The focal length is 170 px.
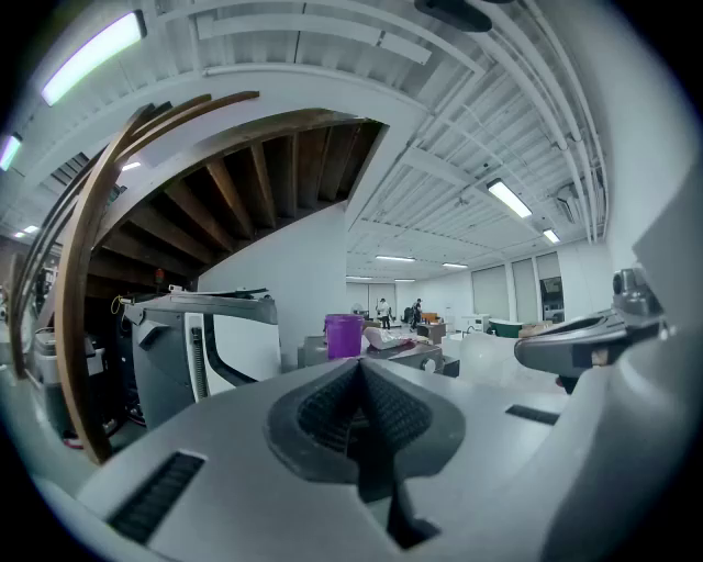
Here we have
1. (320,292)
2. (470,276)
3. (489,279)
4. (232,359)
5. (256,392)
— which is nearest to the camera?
(256,392)

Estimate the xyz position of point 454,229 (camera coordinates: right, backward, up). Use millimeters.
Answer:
(2135, -3192, 1082)

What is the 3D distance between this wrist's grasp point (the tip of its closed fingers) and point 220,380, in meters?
0.698

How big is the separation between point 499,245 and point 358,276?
14.062ft

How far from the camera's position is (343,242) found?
2.178 metres

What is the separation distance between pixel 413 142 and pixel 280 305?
211.5cm

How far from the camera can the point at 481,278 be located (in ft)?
17.441

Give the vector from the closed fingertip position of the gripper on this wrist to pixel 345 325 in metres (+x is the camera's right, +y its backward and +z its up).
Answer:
(-0.045, -0.513, -0.122)

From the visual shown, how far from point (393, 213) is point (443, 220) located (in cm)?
100.5

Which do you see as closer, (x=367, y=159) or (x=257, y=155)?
(x=257, y=155)

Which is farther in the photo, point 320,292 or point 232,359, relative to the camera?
point 320,292

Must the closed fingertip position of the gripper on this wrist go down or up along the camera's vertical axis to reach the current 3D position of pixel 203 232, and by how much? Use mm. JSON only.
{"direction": "up", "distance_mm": 454}

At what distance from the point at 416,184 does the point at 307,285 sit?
1950mm

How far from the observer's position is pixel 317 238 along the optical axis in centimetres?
202.6

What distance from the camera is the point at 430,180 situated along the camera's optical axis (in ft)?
6.135

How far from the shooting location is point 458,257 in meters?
4.692

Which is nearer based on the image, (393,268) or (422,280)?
(393,268)

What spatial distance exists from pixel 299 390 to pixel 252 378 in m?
0.698

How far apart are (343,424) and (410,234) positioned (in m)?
3.670

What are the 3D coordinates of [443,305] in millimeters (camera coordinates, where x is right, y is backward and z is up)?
(3281, -5724, -959)

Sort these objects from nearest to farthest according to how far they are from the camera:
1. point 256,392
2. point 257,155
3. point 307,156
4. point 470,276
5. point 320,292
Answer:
point 256,392 → point 257,155 → point 307,156 → point 320,292 → point 470,276

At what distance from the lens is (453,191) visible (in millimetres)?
2017

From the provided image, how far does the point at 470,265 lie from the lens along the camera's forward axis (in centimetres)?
507.6

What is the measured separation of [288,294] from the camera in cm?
185.0

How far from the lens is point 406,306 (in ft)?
19.263

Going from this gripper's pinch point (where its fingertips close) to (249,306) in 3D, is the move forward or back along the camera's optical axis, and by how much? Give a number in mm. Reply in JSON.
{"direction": "forward", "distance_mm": 517}

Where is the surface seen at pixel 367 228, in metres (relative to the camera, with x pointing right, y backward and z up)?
(0.241, -3.138, 0.998)
